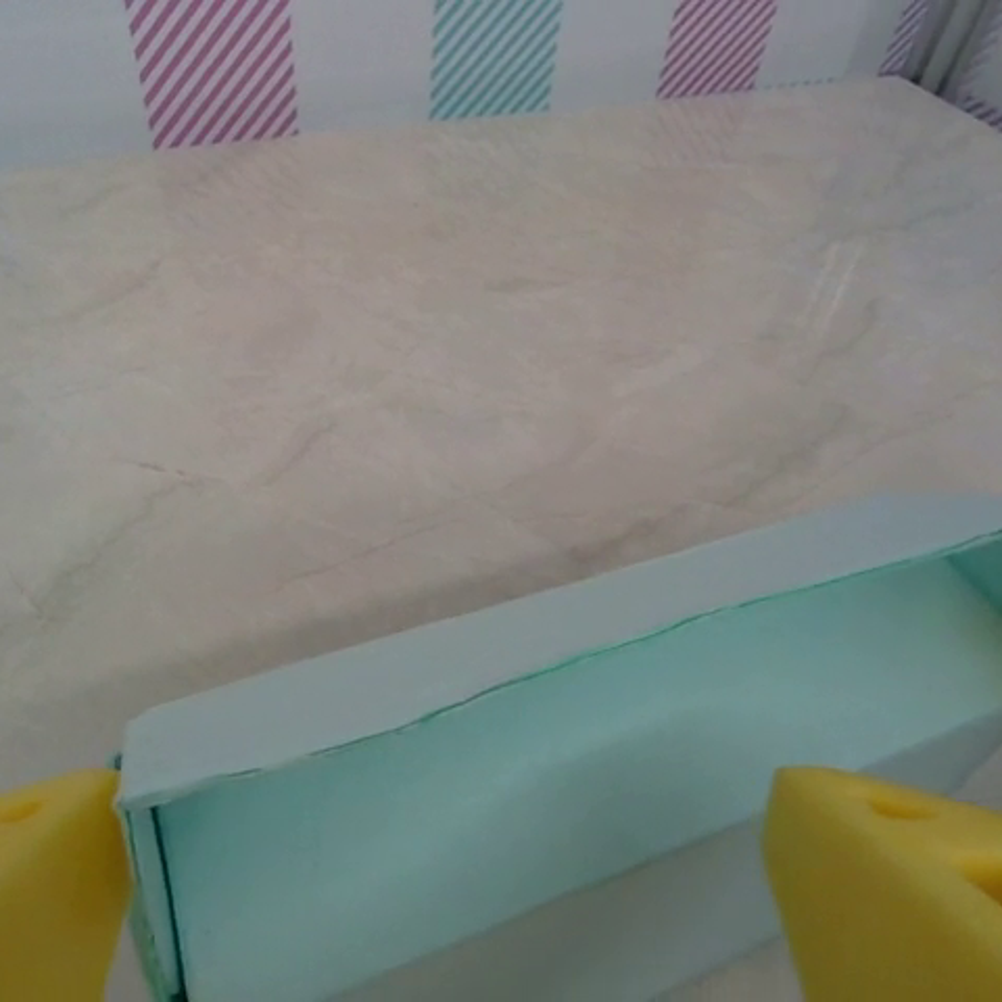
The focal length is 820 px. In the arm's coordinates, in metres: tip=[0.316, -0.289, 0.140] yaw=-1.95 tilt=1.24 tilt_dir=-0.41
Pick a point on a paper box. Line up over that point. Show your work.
Paper box: pixel (504, 802)
Going straight down, the gripper lands at: (440, 870)
Offset right in the image ~ 0.007 m
Offset up in the image ~ 0.008 m
Image right, in the arm's axes = (cos(yaw), sin(yaw)) = (cos(-1.95), sin(-1.95)) = (-0.370, -0.929)
Image up, in the arm's axes = (-sin(yaw), cos(yaw)) = (0.929, -0.370)
Move = offset right * image right + offset up * image up = 0.007 * (-0.370, -0.929) + 0.008 * (0.929, -0.370) = (0.005, -0.009) m
Goal = tip + move = (0.316, -0.289) + (0.005, -0.009) = (0.321, -0.298) m
Length of the move = sqrt(0.005**2 + (-0.009)**2) = 0.010 m
Lined up before the move (within 0.02 m)? 0.010 < 0.02, so yes
